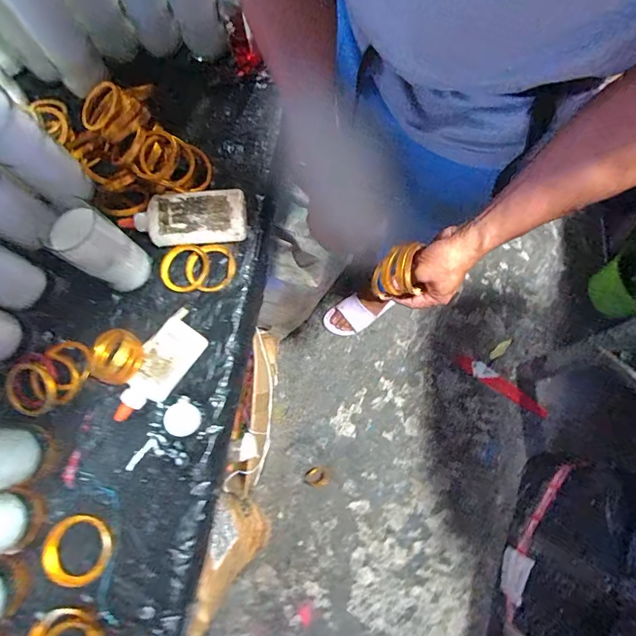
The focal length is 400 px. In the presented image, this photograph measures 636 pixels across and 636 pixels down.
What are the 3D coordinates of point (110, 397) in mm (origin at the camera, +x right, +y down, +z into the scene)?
(-262, 100, 503)

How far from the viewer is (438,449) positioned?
3.717ft

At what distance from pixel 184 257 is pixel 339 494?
32.79 inches

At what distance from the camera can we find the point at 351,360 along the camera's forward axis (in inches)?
47.04

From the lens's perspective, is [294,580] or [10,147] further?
[294,580]

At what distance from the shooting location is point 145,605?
442mm

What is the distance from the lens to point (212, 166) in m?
0.574

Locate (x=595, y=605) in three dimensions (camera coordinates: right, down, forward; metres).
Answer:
(0.517, 0.535, 0.740)

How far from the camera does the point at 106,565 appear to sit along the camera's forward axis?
0.451 meters

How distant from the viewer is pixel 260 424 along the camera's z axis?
98.4cm

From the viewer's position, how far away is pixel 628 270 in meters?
1.071

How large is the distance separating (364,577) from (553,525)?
1.623 ft

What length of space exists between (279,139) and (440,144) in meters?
0.237

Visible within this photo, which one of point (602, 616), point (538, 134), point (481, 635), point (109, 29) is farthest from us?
point (481, 635)

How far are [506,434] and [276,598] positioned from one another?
766mm

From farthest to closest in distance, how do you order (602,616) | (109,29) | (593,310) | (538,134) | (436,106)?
(593,310), (602,616), (109,29), (436,106), (538,134)

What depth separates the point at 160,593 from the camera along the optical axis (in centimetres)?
44.6

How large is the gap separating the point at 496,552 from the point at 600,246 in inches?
36.72

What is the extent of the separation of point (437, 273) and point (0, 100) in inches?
20.21

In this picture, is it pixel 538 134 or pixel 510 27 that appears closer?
pixel 510 27

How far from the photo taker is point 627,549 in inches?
29.79

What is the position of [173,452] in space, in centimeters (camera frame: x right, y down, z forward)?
(-17.8, 16.6, 49.0)

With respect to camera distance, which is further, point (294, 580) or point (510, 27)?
point (294, 580)
